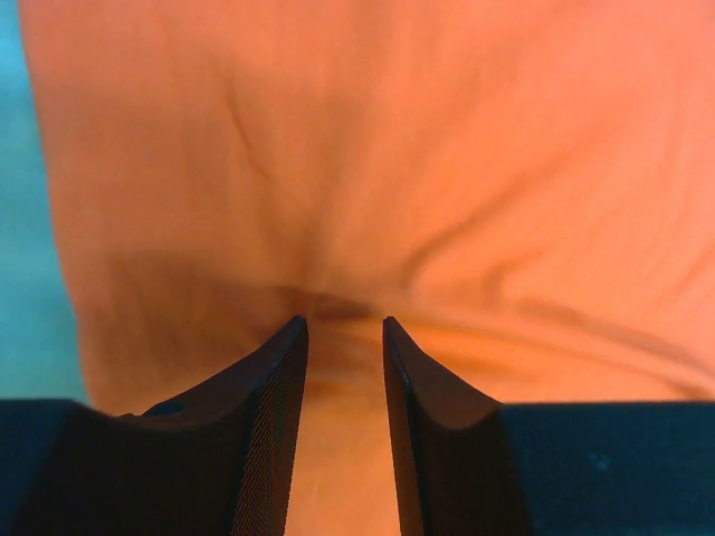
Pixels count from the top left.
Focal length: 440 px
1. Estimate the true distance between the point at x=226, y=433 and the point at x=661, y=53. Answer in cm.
22.1 centimeters.
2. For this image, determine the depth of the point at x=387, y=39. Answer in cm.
13.6 centimeters.
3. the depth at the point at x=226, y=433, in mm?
61 millimeters.
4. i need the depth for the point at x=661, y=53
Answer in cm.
18.1 centimeters.
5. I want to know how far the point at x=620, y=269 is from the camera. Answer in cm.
21.2 centimeters.
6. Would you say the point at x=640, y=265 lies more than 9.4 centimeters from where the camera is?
Yep.
